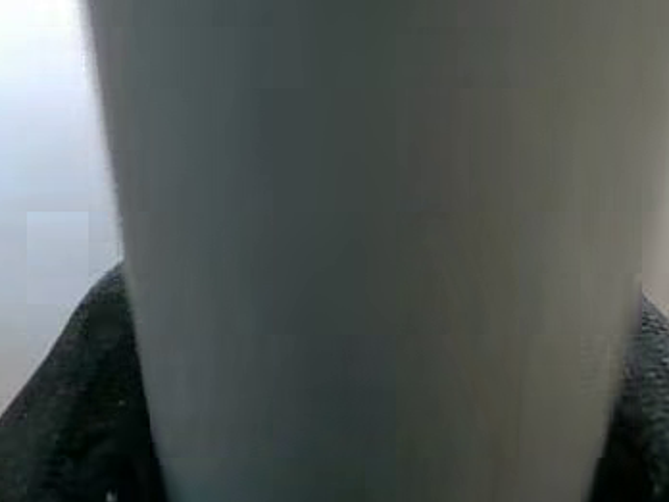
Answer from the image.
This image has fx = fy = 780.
From the viewpoint of this shot, is the surface at (x=50, y=445) under 1 inch away? Yes or no?
no

So how far away from us is the leg at (x=370, y=160) in this picture? I need it in inches.
2.2 inches

what's the real distance the leg at (x=370, y=160) to the surface at (x=460, y=8)
I need it in inches.
0.5 inches

